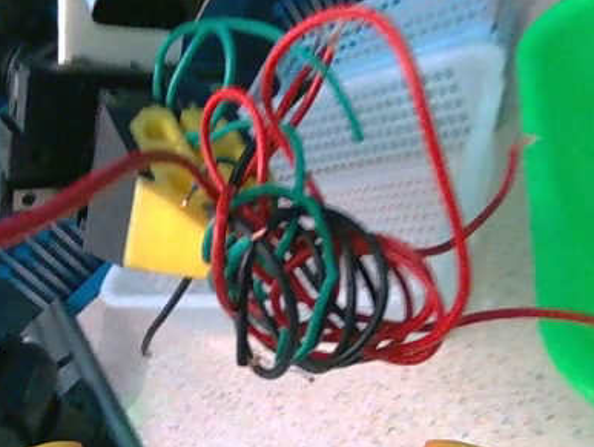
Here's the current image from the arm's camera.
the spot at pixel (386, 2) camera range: 73.3 cm
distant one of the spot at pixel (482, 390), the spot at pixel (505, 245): the spot at pixel (505, 245)
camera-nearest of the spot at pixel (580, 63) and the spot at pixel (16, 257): the spot at pixel (580, 63)
